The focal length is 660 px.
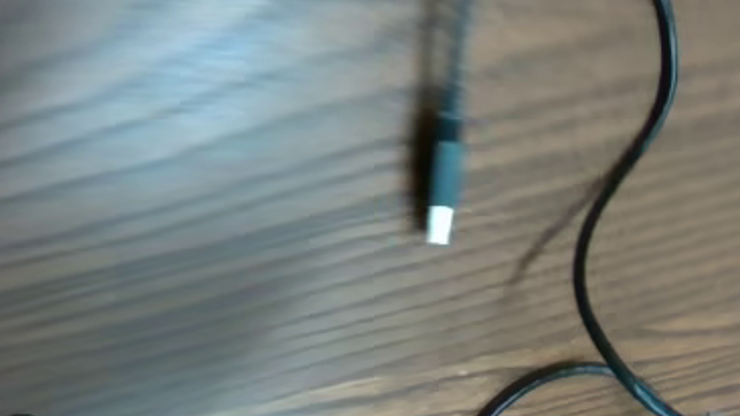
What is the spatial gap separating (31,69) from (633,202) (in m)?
0.212

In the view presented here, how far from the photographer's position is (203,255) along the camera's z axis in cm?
18.7

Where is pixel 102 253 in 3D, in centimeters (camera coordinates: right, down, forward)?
(-7.2, 1.2, 17.6)

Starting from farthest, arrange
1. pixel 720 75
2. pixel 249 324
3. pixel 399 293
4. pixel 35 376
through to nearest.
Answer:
1. pixel 720 75
2. pixel 399 293
3. pixel 249 324
4. pixel 35 376

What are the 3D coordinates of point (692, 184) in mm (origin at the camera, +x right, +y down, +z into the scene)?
(133, -10, 270)

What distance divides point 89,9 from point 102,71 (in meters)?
0.016

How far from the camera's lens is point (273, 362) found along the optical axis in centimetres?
20.1

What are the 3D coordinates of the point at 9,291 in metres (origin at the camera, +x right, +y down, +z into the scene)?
(-0.092, 0.022, 0.167)

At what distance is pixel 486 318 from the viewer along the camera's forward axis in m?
0.234

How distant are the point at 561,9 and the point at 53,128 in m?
0.167

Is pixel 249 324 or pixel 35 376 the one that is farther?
pixel 249 324

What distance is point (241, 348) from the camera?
196mm

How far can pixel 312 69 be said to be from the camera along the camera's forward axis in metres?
0.194

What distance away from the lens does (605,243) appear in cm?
25.4

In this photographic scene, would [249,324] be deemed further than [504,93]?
No

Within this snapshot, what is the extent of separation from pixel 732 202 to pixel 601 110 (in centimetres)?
8.8

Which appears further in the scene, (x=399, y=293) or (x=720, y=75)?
(x=720, y=75)

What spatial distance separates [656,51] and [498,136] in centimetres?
7.9

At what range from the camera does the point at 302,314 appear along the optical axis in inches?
7.98

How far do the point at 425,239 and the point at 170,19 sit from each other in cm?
10.3

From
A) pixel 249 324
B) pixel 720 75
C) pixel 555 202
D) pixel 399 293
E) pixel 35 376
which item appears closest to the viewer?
pixel 35 376

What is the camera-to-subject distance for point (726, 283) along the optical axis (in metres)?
0.287

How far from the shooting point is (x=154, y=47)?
175mm
